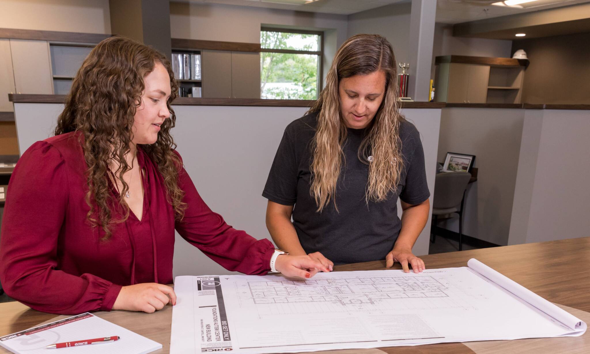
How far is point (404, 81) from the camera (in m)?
3.320
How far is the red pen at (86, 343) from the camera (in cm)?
80.8
